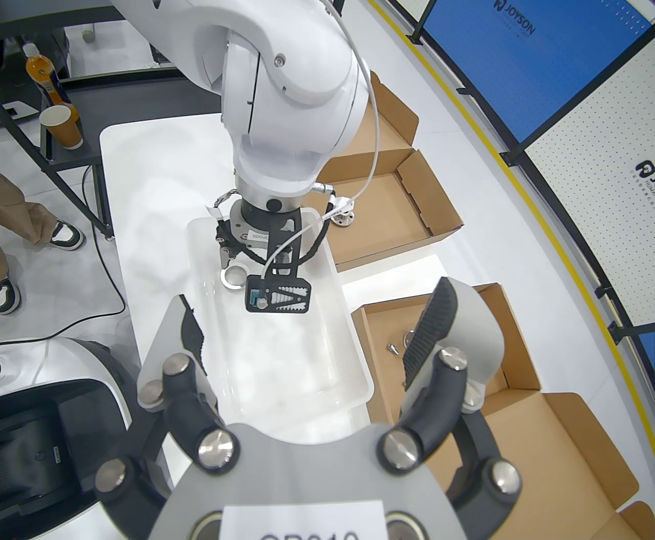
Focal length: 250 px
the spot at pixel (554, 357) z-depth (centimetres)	129.7
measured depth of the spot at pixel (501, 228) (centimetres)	152.9
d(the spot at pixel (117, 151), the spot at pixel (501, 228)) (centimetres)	188.7
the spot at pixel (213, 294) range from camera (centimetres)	39.8
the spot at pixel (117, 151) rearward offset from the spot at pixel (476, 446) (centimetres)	37.0
